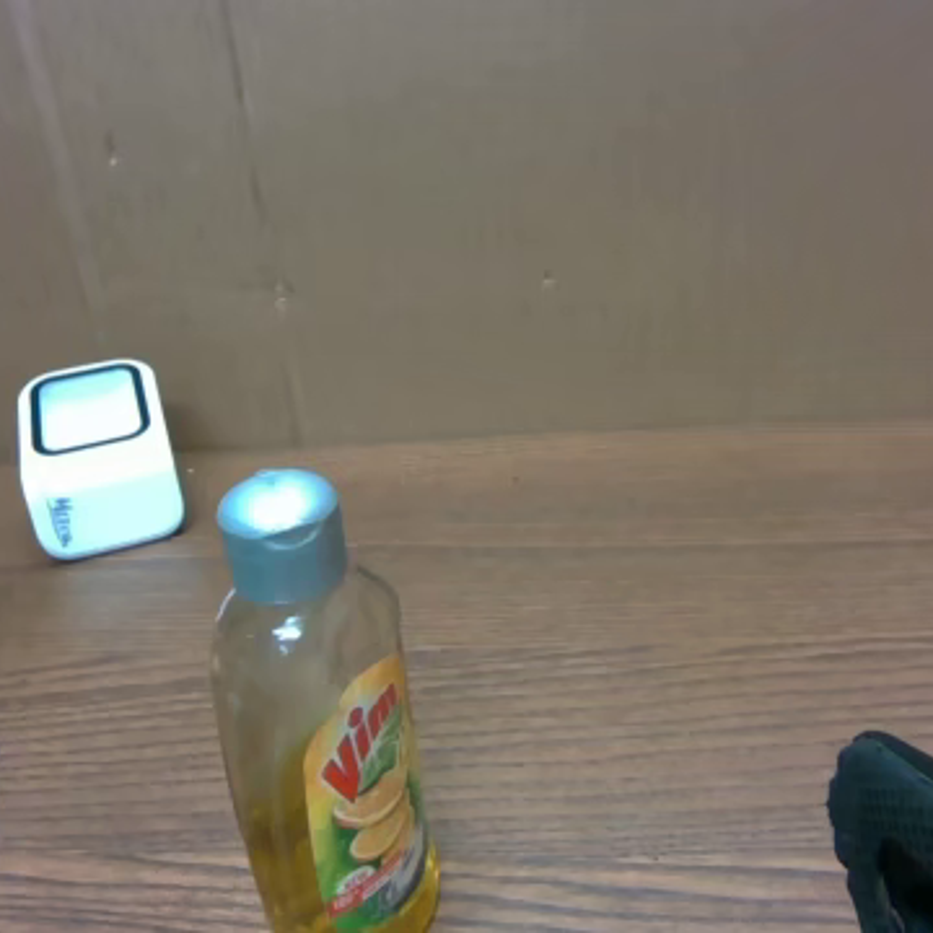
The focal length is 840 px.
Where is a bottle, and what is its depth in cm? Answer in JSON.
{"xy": [317, 726], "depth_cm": 22.6}
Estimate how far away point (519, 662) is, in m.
0.397
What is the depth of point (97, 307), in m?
0.629
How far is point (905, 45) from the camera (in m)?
0.498
